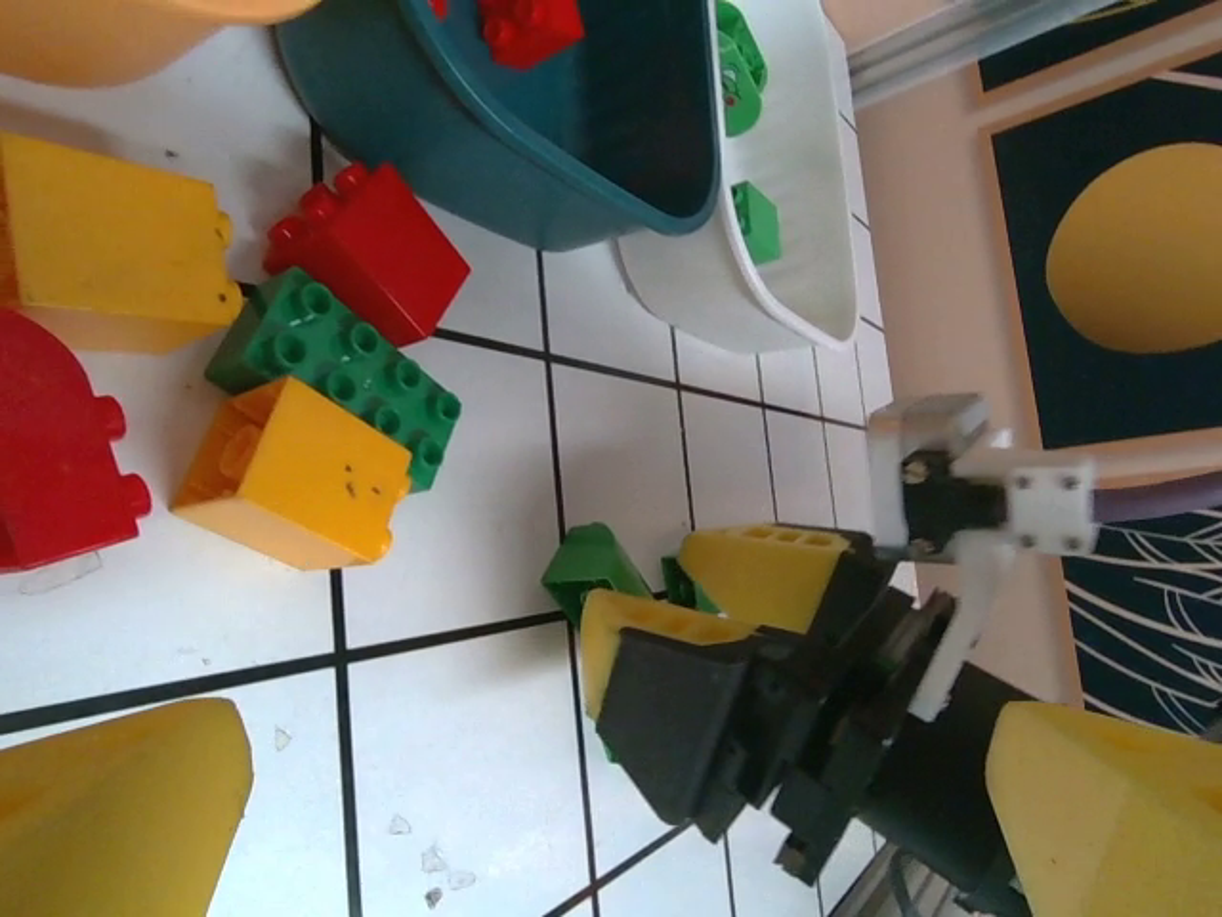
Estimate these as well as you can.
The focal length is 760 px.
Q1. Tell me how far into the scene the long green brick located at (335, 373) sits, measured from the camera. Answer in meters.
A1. Roughly 0.19 meters.

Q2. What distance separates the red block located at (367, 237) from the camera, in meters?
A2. The red block located at (367, 237) sits about 0.20 meters away.

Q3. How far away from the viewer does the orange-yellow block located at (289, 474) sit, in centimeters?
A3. Somewhere near 17 centimeters.

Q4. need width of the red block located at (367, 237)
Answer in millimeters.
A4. Approximately 47 millimeters.

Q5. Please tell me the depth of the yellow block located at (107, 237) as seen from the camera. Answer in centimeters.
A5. That's 15 centimeters.

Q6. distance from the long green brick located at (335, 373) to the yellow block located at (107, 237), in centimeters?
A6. Somewhere around 6 centimeters.

